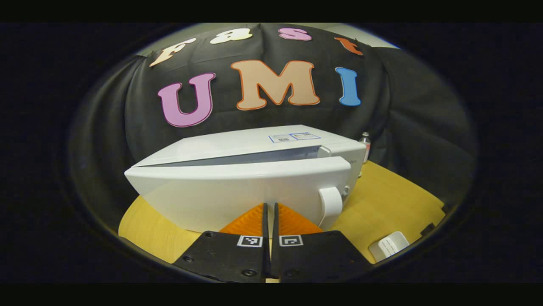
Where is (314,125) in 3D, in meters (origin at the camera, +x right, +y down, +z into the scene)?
(0.192, -0.155, 0.571)

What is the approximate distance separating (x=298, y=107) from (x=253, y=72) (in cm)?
24.7

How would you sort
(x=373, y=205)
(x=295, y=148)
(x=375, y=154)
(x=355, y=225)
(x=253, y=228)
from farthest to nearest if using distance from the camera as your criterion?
(x=375, y=154), (x=373, y=205), (x=355, y=225), (x=295, y=148), (x=253, y=228)

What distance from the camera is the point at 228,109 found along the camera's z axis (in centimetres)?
48.8

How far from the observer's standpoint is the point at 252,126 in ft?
1.755

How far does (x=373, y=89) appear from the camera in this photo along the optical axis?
1.677 feet

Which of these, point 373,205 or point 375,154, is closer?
point 373,205

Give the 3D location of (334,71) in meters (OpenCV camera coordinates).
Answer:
(0.299, -0.449, 0.465)

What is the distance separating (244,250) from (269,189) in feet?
0.261

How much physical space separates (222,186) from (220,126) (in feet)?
1.479

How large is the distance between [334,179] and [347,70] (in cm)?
68.7

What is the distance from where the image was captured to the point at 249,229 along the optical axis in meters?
0.089

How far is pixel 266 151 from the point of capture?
181 millimetres

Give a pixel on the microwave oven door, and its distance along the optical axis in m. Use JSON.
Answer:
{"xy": [237, 191], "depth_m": 0.133}

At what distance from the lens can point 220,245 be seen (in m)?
0.061

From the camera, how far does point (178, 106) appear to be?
443mm

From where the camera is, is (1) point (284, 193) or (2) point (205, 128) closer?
(1) point (284, 193)

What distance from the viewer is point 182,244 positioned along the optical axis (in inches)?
8.26
